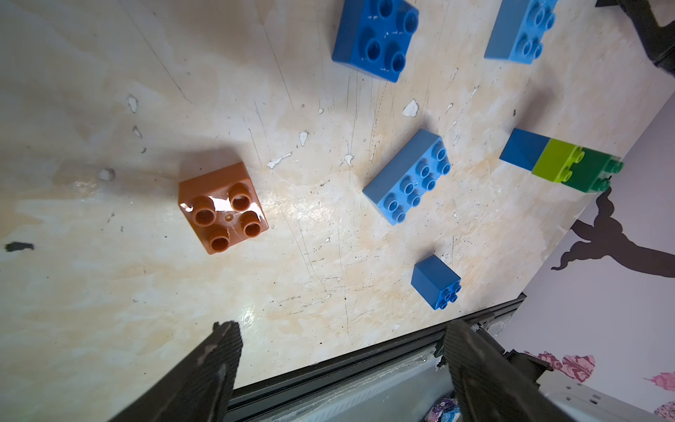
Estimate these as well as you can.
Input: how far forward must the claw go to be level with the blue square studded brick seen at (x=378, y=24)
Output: The blue square studded brick seen at (x=378, y=24): 67 mm.
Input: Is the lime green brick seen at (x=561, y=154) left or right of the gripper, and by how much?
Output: Best guess: 186 mm right.
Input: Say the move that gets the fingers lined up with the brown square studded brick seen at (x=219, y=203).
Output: Move 56 mm left and 39 mm up.
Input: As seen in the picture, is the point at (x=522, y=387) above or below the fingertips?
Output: The point at (x=522, y=387) appears below the fingertips in the picture.
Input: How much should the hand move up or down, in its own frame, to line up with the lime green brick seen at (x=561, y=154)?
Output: The TCP, moving up or down in the end effector's frame to center on the lime green brick seen at (x=561, y=154), needs to go 32 mm up.
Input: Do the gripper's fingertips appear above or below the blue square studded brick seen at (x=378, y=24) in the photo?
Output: The gripper's fingertips appear below the blue square studded brick seen at (x=378, y=24) in the photo.
